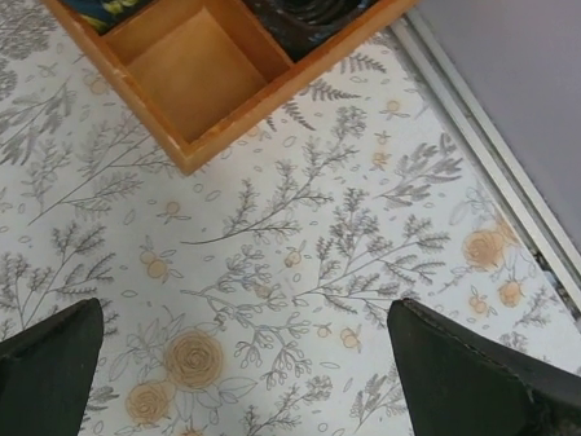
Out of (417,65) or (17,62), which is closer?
(17,62)

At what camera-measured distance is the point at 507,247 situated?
0.386 meters

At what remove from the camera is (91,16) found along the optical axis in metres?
0.291

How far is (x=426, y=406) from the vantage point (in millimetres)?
121

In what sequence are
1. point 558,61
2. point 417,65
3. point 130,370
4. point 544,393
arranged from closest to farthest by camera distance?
point 544,393 → point 130,370 → point 558,61 → point 417,65

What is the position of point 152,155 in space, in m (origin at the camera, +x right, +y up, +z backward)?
(-0.094, 0.042, -0.341)

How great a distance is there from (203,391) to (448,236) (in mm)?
205

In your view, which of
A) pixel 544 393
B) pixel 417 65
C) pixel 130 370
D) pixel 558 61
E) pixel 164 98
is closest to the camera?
pixel 544 393

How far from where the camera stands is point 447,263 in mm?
374

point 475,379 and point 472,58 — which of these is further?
point 472,58

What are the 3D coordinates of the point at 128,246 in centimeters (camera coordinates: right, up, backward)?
(-10.8, -1.9, -32.9)

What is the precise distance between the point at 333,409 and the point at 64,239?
0.213m

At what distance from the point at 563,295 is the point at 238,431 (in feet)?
0.909

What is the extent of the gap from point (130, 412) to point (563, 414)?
0.977 ft

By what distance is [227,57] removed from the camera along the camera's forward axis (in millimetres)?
358

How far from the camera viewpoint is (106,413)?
31.0 cm

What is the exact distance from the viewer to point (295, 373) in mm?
339

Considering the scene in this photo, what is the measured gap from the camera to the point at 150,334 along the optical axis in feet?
1.061

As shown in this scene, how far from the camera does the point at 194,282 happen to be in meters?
0.334

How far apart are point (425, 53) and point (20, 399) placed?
39.9cm

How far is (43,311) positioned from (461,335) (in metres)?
0.282

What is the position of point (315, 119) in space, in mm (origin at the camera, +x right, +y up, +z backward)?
(17, 70, -370)

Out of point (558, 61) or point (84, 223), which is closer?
point (84, 223)
